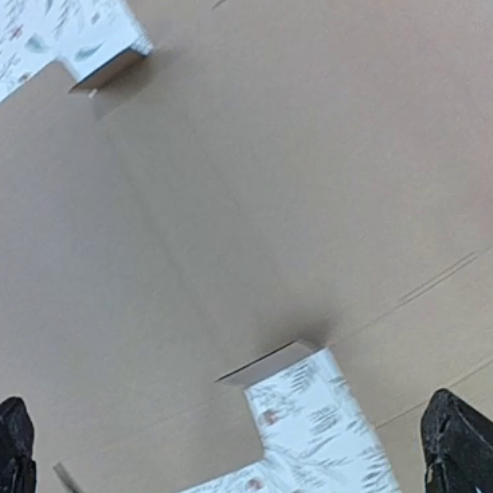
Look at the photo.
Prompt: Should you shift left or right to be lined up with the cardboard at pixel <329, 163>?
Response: right

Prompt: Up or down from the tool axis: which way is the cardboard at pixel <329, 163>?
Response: down

